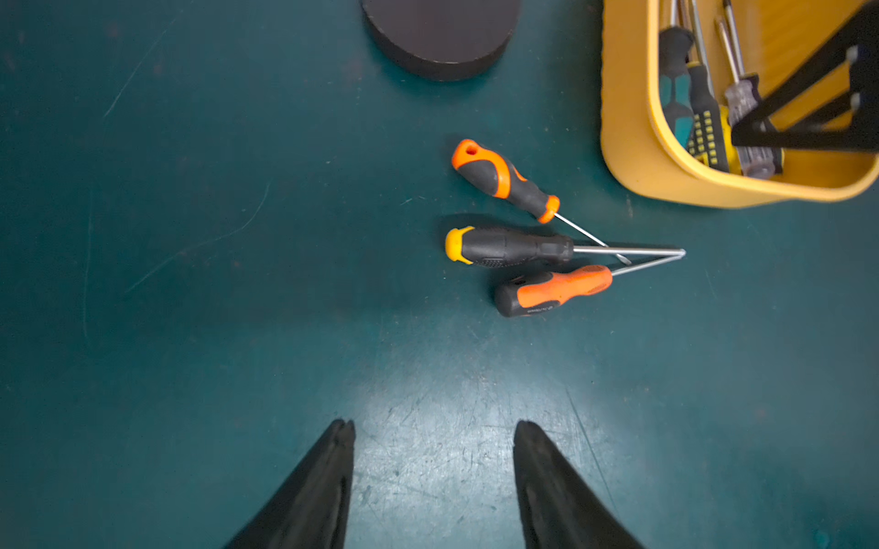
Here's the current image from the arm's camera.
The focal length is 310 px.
### Would a gripper nudging the yellow storage box seen at (783, 27) straight to the image's vertical midline push it left or right?
left

### Which half of the photo should I crop off to remove the part of the yellow storage box seen at (783, 27), left or right?
right

